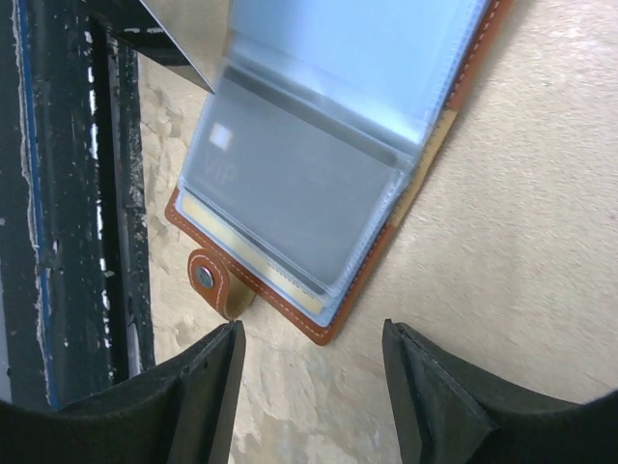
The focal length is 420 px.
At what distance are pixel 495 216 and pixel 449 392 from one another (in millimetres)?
77

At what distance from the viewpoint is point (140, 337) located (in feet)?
0.781

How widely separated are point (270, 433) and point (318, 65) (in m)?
0.159

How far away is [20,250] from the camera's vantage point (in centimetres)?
27.9

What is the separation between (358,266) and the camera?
5.92 inches

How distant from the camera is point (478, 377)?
84mm

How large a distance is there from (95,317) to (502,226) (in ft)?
0.751

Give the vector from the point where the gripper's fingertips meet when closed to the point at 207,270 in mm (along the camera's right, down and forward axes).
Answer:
(-41, -13, 14)

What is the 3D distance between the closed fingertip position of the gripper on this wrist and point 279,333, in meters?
0.042

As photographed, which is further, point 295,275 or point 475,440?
point 295,275

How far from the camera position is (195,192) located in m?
0.189

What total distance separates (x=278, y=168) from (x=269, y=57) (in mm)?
42

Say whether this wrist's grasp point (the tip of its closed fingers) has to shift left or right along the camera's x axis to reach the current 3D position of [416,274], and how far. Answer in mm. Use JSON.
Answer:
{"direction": "right", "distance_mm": 37}

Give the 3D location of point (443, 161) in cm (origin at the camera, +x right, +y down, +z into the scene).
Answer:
(4.6, -2.4, 14.2)

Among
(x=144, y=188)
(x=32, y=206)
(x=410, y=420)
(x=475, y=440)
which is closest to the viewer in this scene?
(x=475, y=440)

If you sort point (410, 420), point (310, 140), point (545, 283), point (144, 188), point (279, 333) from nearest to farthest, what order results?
point (410, 420) < point (545, 283) < point (310, 140) < point (279, 333) < point (144, 188)

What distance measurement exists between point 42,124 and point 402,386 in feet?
0.854

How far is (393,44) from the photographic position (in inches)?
5.20

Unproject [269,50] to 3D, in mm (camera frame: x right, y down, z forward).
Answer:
(-15, -69, 160)

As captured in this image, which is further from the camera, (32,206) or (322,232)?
(32,206)

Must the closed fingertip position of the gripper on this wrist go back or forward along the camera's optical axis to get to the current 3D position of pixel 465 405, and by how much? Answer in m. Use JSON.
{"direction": "back", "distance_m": 0.081}

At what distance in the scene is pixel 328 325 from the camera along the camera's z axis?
16.2 centimetres

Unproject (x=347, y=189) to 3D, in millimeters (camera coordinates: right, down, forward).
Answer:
(14, -15, 148)

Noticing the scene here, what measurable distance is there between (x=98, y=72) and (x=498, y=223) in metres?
0.221

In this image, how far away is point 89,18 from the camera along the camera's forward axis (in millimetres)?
231

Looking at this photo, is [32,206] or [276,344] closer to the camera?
[276,344]

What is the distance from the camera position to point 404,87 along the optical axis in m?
0.134
